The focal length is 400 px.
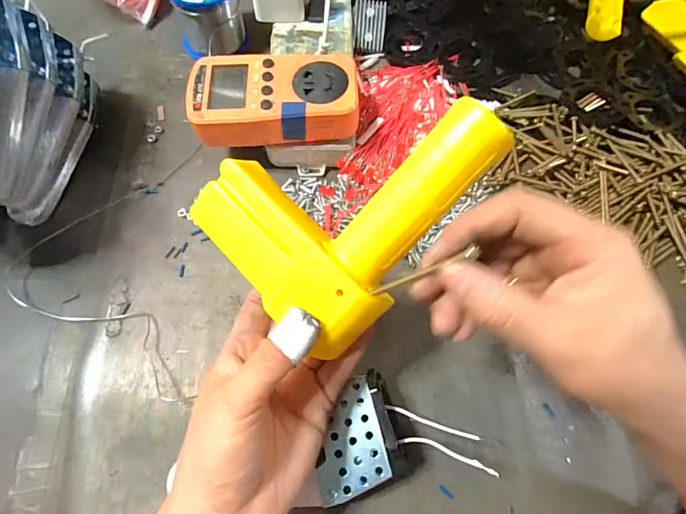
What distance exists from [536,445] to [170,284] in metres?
0.287

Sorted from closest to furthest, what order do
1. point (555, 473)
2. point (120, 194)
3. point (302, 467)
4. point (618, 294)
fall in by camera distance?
1. point (618, 294)
2. point (302, 467)
3. point (555, 473)
4. point (120, 194)

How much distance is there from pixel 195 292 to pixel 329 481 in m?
0.165

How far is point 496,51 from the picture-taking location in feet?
1.288

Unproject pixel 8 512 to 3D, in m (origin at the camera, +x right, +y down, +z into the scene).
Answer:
(-0.207, 0.158, 0.246)

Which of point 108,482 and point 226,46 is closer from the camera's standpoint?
point 108,482

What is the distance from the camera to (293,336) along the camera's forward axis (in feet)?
0.631

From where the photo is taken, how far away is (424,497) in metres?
0.258

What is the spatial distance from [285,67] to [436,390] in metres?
0.265

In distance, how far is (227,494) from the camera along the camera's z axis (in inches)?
6.98

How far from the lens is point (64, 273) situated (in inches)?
12.23

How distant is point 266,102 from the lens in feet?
0.964

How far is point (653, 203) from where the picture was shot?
1.070 feet

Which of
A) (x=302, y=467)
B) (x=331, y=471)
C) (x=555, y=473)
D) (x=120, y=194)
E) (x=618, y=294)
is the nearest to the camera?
(x=618, y=294)

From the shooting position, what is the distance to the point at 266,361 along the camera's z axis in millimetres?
188

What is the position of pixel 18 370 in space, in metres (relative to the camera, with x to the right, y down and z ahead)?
(-0.226, 0.079, 0.277)

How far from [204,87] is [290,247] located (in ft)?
0.577

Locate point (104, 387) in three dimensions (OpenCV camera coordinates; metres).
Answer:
(-0.162, 0.089, 0.271)

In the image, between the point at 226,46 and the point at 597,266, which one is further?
the point at 226,46

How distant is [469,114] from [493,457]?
222mm

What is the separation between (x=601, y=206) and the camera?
1.082 ft

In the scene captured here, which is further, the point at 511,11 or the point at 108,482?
the point at 511,11

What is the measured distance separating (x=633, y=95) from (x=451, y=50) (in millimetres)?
172
